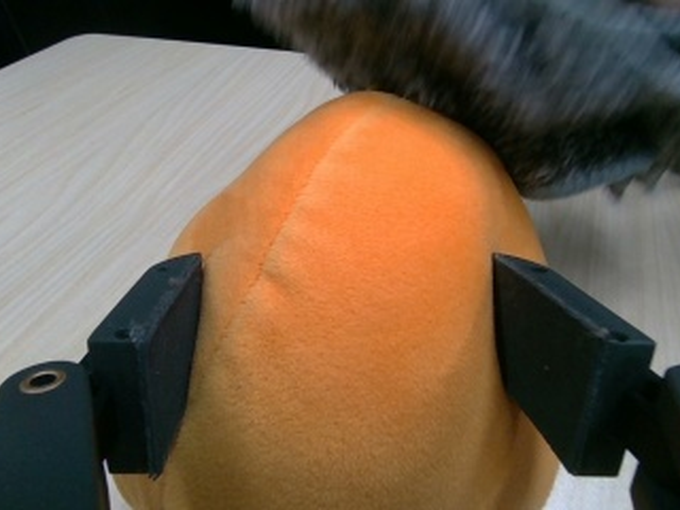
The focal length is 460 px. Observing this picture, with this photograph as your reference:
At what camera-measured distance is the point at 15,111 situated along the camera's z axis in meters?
0.378

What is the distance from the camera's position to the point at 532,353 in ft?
0.274

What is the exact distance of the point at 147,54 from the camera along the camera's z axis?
0.469 metres

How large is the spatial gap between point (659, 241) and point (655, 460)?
0.727 ft

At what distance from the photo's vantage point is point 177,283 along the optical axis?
3.08 inches

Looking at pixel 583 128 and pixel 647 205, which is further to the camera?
pixel 647 205

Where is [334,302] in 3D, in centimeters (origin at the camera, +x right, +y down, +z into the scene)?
(-0.1, 0.8, 8.0)

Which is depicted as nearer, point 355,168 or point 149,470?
point 149,470

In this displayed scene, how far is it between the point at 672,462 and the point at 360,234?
5.5cm

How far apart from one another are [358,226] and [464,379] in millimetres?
33

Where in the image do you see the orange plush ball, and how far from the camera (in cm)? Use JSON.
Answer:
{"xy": [364, 319], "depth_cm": 8.0}

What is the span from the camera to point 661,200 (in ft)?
0.901

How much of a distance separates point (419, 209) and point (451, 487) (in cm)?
4.9

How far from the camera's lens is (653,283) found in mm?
228

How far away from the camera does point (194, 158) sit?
0.316m

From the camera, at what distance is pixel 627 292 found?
22.4 cm

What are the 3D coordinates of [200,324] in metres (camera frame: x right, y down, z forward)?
(-0.026, 0.013, 0.084)

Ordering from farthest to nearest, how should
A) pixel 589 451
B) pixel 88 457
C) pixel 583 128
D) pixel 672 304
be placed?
pixel 672 304
pixel 583 128
pixel 589 451
pixel 88 457
